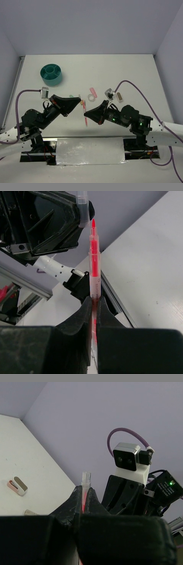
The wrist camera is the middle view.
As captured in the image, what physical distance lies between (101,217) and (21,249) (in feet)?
1.880

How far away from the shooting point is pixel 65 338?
4.3 centimetres

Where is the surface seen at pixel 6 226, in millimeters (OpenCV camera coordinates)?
(-129, -86, 234)

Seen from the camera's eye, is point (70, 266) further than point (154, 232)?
Yes

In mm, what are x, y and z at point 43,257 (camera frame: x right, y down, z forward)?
(-154, -80, 493)

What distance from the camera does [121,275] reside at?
0.544 meters

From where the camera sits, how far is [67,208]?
11.8cm

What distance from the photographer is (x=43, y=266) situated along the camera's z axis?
19.19 inches

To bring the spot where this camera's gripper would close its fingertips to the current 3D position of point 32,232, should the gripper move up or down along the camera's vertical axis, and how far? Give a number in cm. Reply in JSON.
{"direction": "up", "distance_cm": 7.2}

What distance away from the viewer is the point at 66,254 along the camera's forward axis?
72.9 centimetres

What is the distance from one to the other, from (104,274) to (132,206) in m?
0.354

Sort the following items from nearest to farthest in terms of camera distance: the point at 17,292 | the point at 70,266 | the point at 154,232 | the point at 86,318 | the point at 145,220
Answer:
the point at 86,318, the point at 154,232, the point at 145,220, the point at 70,266, the point at 17,292

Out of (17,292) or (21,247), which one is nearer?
(21,247)

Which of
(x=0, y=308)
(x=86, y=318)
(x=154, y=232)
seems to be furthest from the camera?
(x=0, y=308)

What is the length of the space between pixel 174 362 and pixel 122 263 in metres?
0.565

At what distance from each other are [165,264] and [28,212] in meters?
0.403

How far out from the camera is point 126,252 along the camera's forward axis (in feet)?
1.953

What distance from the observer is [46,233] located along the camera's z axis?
0.164 m

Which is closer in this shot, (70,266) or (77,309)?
(77,309)

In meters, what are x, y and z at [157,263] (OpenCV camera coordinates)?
(0.212, -0.060, 0.464)

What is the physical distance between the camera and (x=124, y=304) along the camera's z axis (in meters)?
0.467

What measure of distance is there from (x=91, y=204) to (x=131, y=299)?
38.2 centimetres

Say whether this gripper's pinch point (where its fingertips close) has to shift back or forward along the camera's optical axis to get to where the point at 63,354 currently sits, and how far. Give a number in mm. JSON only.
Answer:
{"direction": "back", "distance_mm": 103}

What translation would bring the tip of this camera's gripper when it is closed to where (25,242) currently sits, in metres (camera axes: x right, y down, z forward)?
(-0.082, -0.065, 0.031)

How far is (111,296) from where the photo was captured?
0.514 m

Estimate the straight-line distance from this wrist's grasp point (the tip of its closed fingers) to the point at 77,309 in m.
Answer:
0.469

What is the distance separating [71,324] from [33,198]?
0.481 feet
